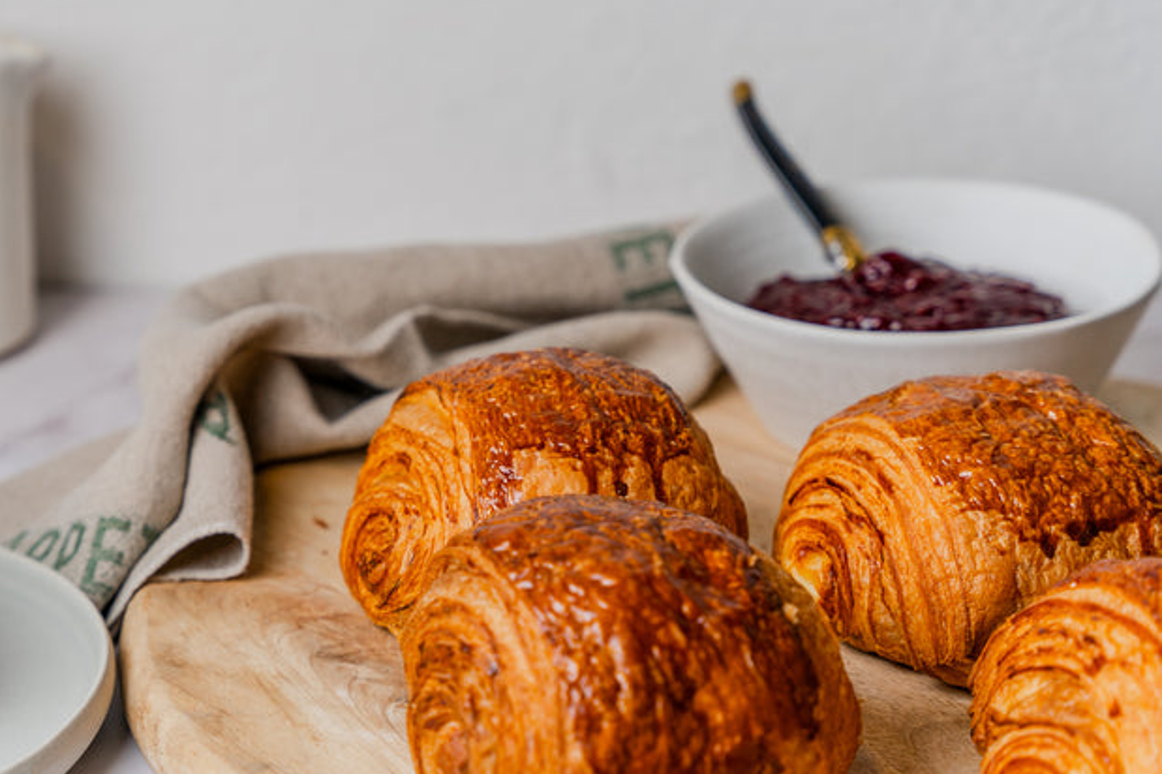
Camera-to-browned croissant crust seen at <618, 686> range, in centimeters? 54.7 centimeters
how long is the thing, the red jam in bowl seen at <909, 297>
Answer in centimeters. 8.6 centimeters
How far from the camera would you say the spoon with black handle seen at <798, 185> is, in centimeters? 79.1 centimeters
